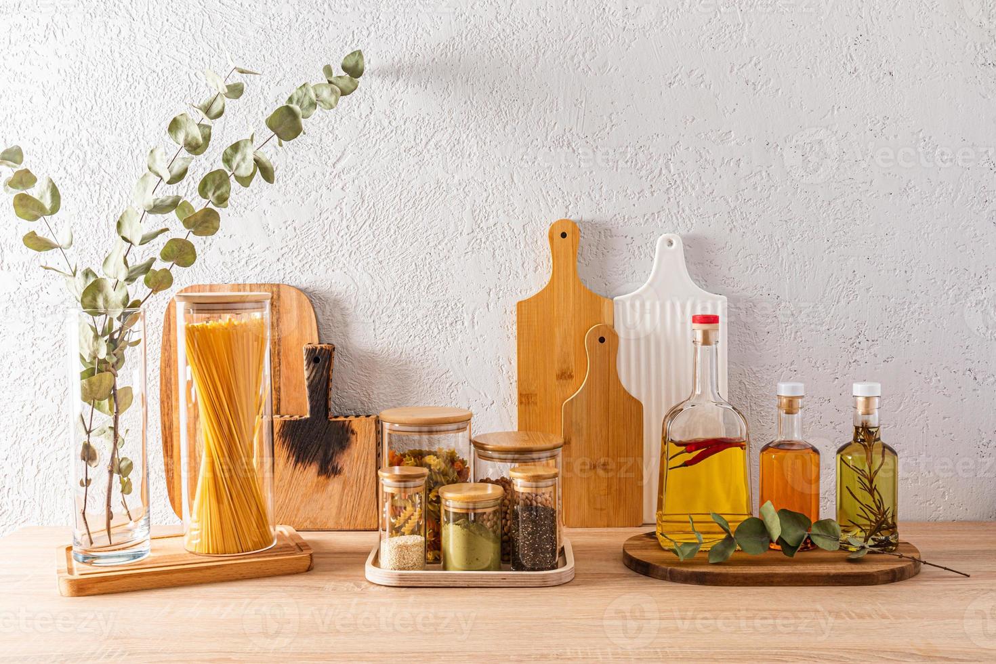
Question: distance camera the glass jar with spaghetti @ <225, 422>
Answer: 121.1 centimetres

